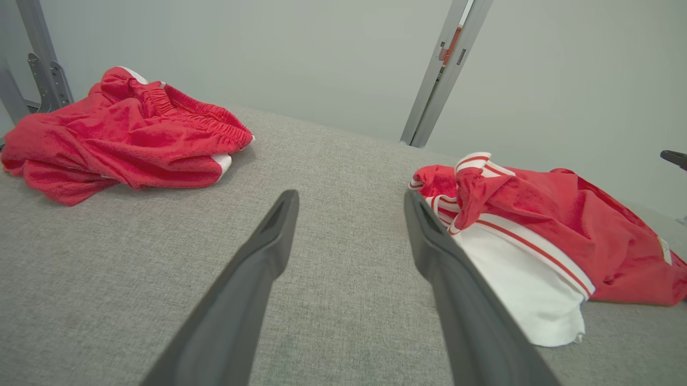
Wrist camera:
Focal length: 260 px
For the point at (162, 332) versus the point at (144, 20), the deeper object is the point at (144, 20).
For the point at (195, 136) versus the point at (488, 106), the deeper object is the point at (488, 106).
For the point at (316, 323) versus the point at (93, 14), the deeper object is the point at (93, 14).
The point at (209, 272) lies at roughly 18 centimeters from the camera.
